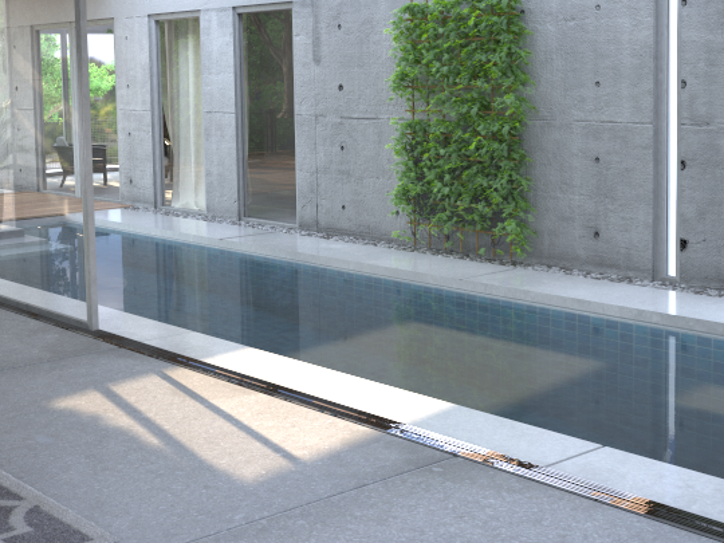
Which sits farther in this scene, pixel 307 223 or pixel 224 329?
pixel 307 223

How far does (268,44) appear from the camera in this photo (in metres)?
13.1

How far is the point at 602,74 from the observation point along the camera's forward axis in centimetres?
974

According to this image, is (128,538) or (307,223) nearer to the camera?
(128,538)

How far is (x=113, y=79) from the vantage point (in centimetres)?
1568

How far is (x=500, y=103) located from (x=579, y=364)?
145 inches

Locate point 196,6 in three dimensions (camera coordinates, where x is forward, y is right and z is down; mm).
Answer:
(13916, -1973, -3161)

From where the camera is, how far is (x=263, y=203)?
44.4ft

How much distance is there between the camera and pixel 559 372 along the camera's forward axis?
23.6ft

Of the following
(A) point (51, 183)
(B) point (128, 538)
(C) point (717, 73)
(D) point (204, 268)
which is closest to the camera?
(B) point (128, 538)

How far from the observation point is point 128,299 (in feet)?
31.5

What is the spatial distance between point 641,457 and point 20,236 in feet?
17.1

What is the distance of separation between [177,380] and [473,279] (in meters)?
3.61

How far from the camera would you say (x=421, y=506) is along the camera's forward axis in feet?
16.1

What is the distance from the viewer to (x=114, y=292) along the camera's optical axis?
9902 millimetres

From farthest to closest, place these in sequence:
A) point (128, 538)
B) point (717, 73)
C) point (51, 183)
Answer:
1. point (717, 73)
2. point (51, 183)
3. point (128, 538)

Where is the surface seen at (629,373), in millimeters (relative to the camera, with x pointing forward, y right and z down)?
(7157, 1573, 594)

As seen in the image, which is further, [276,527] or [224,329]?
[224,329]

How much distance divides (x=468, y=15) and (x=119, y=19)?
250 inches

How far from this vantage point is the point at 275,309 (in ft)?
30.1

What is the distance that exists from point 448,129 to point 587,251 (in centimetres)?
171

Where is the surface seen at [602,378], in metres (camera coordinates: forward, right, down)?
(7.04, 1.39, 0.62)

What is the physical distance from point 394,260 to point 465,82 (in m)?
1.73
